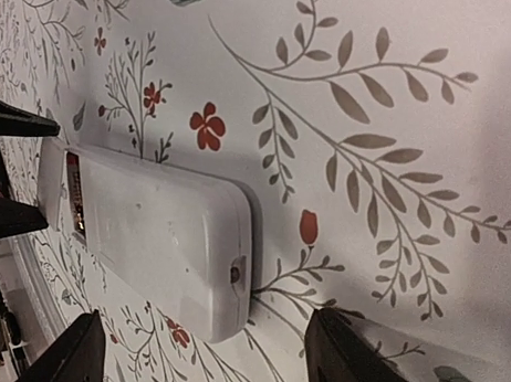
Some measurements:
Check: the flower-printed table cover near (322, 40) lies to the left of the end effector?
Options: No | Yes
No
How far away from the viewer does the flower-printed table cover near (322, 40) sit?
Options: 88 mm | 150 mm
88 mm
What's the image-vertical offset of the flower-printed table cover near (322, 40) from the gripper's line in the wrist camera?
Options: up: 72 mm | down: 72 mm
up: 72 mm
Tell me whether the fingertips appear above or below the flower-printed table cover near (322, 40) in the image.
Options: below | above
below
